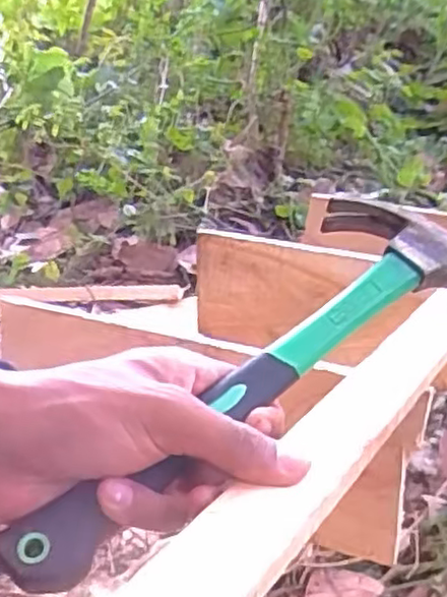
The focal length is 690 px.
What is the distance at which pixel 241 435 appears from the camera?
264 millimetres

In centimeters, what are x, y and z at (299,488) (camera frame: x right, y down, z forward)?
(2.9, 7.3, 26.4)

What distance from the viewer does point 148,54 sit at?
175.7cm

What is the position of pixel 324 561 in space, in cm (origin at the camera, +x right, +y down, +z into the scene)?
(8.4, 22.0, 57.2)

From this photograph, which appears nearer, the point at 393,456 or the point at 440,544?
the point at 393,456

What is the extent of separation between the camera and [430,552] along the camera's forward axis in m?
0.563

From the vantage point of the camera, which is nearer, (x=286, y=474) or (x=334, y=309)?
(x=286, y=474)

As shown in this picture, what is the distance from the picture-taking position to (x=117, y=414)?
0.820ft

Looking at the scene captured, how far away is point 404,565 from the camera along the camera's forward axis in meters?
0.555

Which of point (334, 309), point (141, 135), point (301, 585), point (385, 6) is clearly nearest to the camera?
point (334, 309)

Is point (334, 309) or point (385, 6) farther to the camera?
point (385, 6)

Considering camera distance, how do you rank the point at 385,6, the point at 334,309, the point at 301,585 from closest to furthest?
1. the point at 334,309
2. the point at 301,585
3. the point at 385,6

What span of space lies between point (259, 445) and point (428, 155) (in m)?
1.631

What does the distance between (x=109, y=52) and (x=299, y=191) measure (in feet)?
4.192

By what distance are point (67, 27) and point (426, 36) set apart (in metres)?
1.312

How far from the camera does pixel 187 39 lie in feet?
5.436

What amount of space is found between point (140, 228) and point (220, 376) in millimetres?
822

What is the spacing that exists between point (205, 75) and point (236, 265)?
2.489 ft

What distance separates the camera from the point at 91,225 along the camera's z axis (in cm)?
126.0

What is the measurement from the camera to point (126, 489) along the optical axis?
259 mm

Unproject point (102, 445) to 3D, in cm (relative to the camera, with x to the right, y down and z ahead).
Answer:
(-4.5, 5.4, 25.2)

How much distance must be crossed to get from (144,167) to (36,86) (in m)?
0.373

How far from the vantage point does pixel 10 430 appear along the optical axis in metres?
0.251
